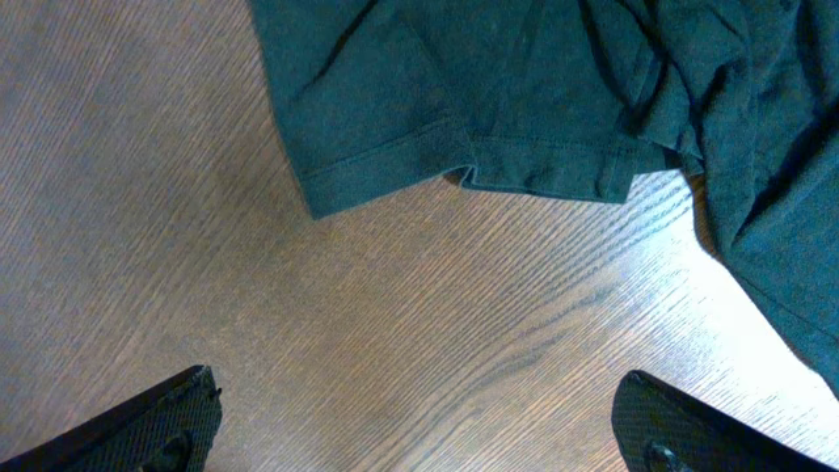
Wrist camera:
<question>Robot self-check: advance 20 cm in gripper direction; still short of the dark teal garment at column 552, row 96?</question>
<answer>no</answer>
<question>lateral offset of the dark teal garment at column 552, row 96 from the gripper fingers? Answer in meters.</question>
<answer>0.062 m right</answer>
